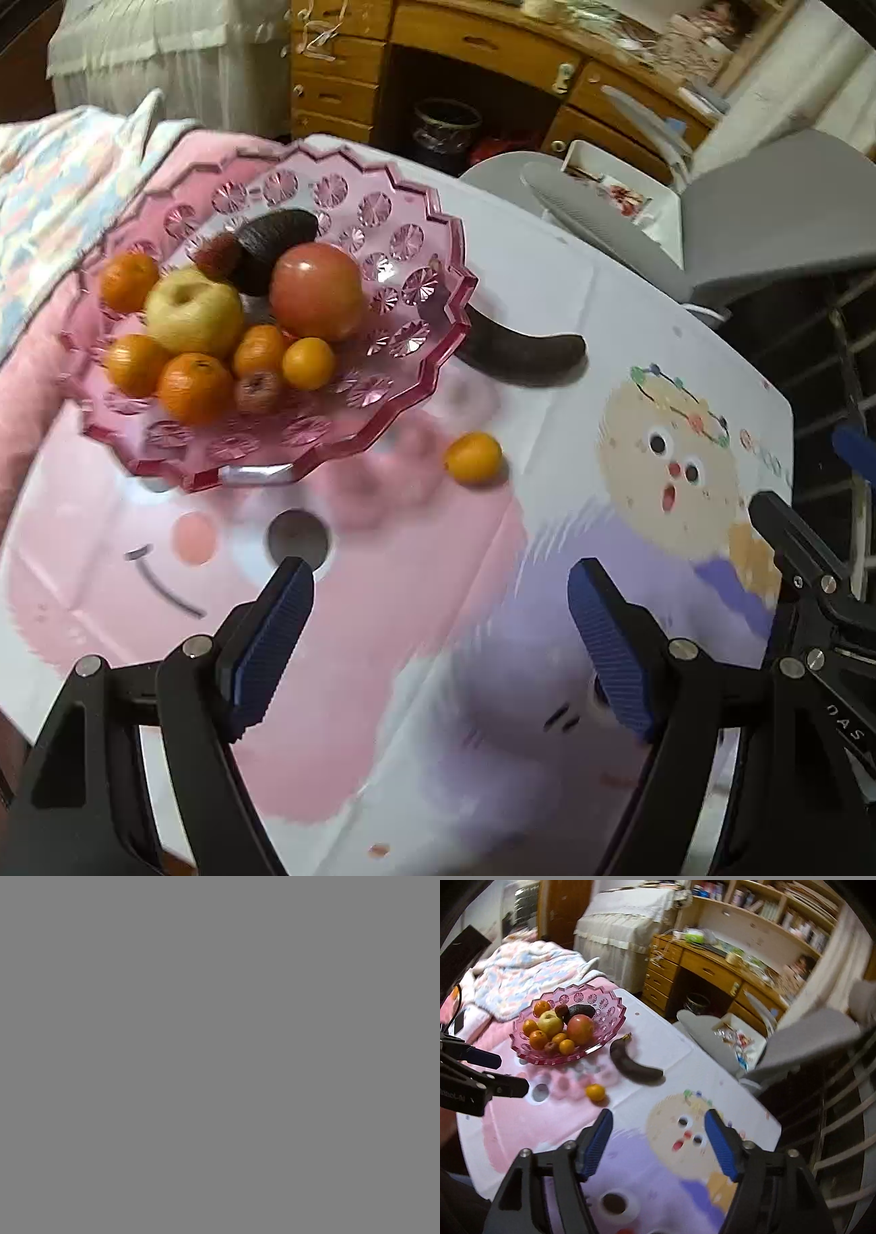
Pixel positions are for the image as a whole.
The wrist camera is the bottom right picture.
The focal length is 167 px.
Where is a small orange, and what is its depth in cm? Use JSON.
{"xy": [595, 1093], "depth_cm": 27.4}
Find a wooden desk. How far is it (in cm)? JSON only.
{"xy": [702, 969], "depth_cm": 98.1}
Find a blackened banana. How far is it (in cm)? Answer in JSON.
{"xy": [634, 1063], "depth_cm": 32.6}
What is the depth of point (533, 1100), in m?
0.257
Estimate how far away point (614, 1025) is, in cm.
34.1
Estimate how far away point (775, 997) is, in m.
0.756
